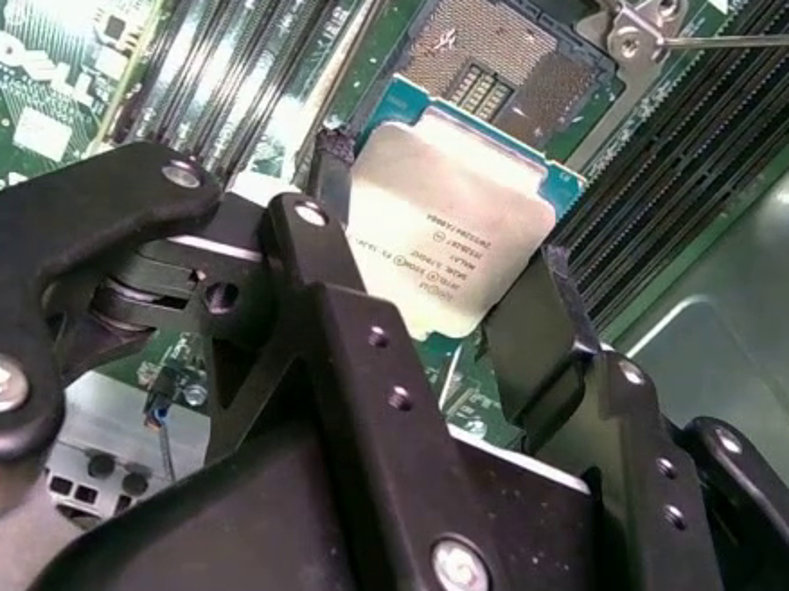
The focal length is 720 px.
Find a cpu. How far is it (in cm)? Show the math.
Pixel: (477, 264)
Opposite edges: (351, 173), (522, 269)
Span in pixels = √((522 - 351)² + (269 - 173)²) = 196 px
Actual span ≈ 4.2 cm
Distance from the camera = focal length × actual span / span in pixels = 720 × 4.2 / 196 = 15.4 cm
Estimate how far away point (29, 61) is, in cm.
18.2
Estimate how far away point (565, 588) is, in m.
0.078
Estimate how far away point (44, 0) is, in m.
0.174
